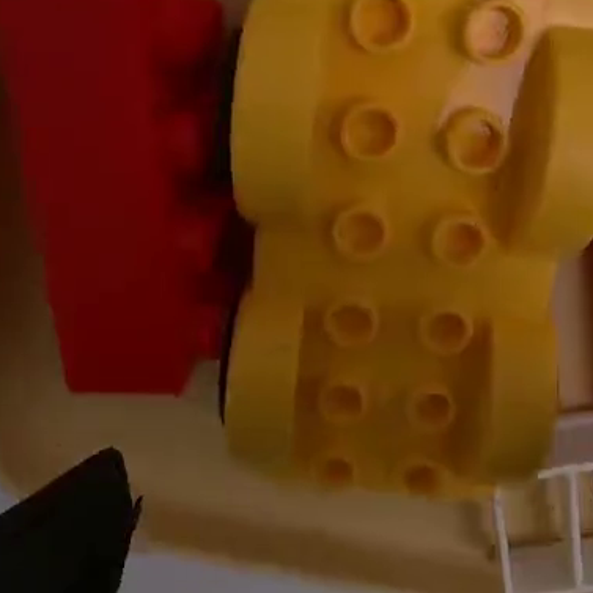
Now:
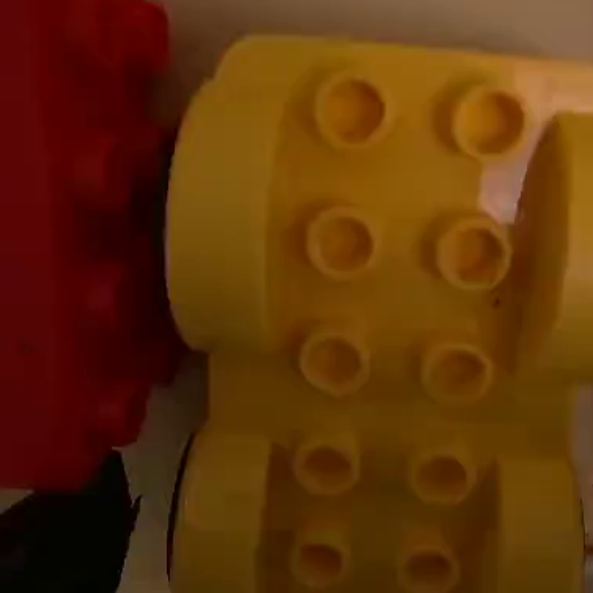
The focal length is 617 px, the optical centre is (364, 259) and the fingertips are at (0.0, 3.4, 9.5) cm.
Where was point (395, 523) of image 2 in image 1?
[406, 369]
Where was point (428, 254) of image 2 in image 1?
[440, 143]
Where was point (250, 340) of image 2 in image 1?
[294, 216]
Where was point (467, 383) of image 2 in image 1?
[469, 251]
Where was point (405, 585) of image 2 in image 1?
[413, 422]
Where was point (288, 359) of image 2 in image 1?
[323, 231]
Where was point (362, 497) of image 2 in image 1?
[380, 348]
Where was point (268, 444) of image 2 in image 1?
[303, 304]
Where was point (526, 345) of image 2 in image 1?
[517, 221]
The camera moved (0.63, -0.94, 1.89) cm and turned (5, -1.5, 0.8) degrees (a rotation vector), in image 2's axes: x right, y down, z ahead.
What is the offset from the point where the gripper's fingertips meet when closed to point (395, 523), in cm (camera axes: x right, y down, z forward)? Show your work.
Match in image 1: (406, 369)
Lens distortion: small
Corrected for the turn = (406, 369) rotated by (-5, 1.5, -0.8) degrees = (425, 425)
Disparity in y = 425 - 523 = -98 px
Pixels from centre = 425 - 259 = 166 px
Depth = (focal length · move down - pixels from centre · move ahead) / disparity = (617 · (-0.94) - 166 · 1.89) / (-98) = (-579.98 - 313.74) / (-98) = -893.72 / (-98) = 9.1 cm
Right of the camera = (x - centre x) · depth / focal length = (395 - 364) · 9.1 / 617 = 0.5 cm
Down from the camera = (y - centre y) · depth / focal length = (523 - 259) · 9.1 / 617 = 3.9 cm
From the fingertips = (right, down, depth) - fingertips = (0.5, 3.9, 9.1) - (0.0, 3.4, 9.5) = (0.5, 0.5, -0.4) cm
Between the fingers? yes
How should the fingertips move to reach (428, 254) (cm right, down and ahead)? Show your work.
Match in image 1: (440, 143)
Lens distortion: small
Corrected for the turn = (440, 143) rotated by (-5, 1.5, -0.8) degrees = (454, 197)
Disparity in y = 197 - 254 = -57 px
Pixels from centre = 197 - 259 = -62 px
Depth = (focal length · move down - pixels from centre · move ahead) / disparity = (617 · (-0.94) - (-62) · 1.89) / (-57) = (-579.98 - (-117.18)) / (-57) = -462.8 / (-57) = 8.1 cm
Right of the camera = (x - centre x) · depth / focal length = (428 - 364) · 8.1 / 617 = 0.8 cm
Down from the camera = (y - centre y) · depth / focal length = (254 - 259) · 8.1 / 617 = -0.1 cm
From the fingertips = (right, down, depth) - fingertips = (0.8, -0.1, 8.1) - (0.0, 3.4, 9.5) = (0.8, -3.5, -1.4) cm
Between the fingers? no
